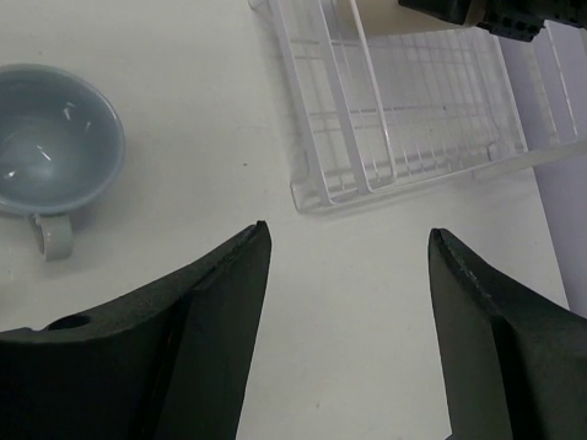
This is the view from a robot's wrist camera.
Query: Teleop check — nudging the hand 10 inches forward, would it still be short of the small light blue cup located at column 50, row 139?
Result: no
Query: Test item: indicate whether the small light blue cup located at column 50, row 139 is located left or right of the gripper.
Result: left
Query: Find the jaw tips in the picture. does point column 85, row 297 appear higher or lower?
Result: lower
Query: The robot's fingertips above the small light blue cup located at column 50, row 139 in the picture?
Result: no
